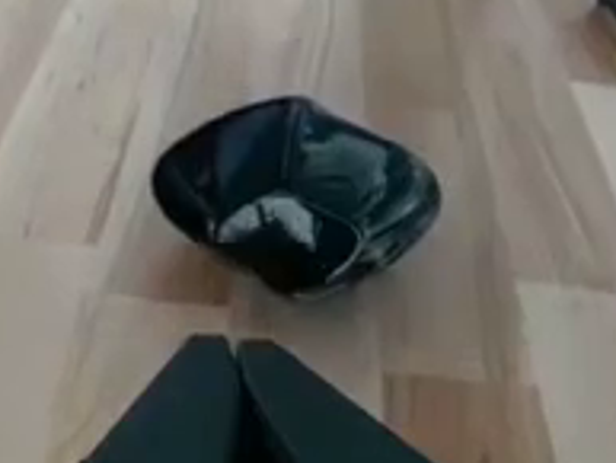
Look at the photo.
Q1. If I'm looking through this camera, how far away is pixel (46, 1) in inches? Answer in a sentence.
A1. As far as I can tell, pixel (46, 1) is 18.9 inches from the camera.

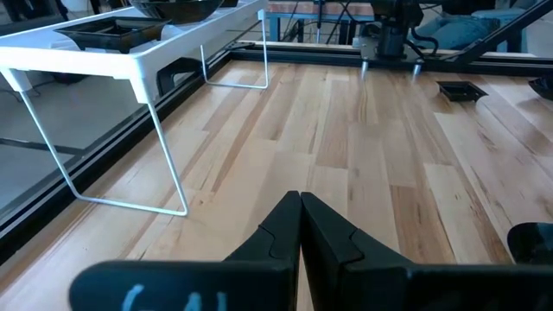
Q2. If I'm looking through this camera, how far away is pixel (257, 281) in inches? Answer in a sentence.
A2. As far as I can tell, pixel (257, 281) is 1.4 inches from the camera.

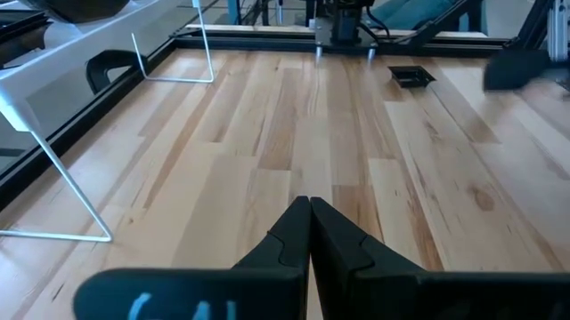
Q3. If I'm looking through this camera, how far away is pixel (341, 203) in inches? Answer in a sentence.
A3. As far as I can tell, pixel (341, 203) is 11.5 inches from the camera.

